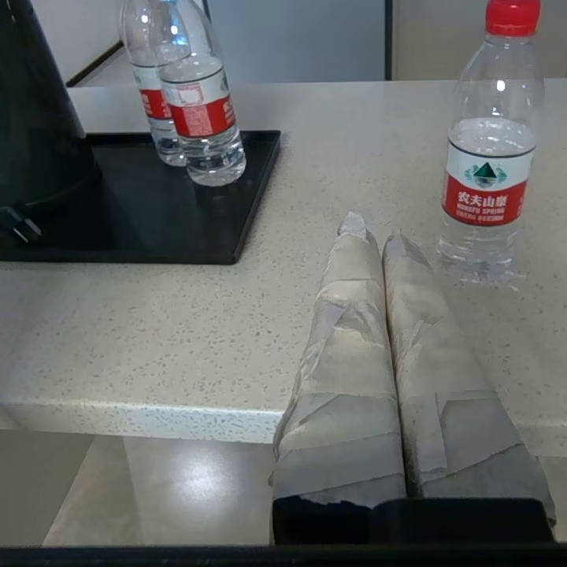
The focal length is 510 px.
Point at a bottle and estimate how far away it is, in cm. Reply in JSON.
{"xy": [500, 87], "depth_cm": 32.0}
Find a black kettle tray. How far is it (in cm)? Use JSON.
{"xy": [153, 219], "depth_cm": 50.5}
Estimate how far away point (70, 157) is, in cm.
52.6
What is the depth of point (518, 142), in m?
0.333
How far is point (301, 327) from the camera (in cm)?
39.1
